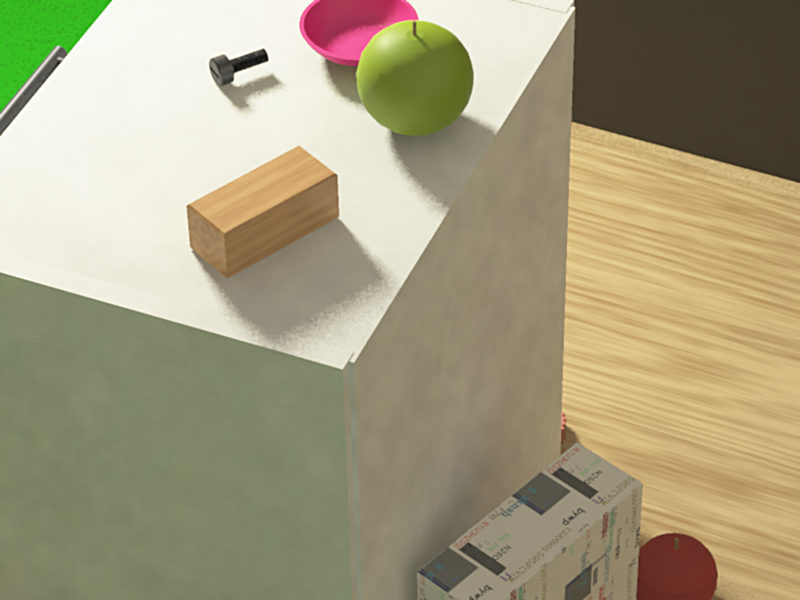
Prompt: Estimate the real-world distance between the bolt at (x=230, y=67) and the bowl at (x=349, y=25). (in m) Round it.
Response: ~0.1 meters

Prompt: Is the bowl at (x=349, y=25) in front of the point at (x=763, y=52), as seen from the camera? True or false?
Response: true

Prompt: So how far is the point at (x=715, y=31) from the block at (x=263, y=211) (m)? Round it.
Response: ~0.8 meters

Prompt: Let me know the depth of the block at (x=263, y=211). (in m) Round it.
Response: ~1.6 meters

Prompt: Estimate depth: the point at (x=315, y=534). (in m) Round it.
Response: ~1.7 meters

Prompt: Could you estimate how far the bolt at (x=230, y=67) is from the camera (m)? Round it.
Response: ~1.8 meters

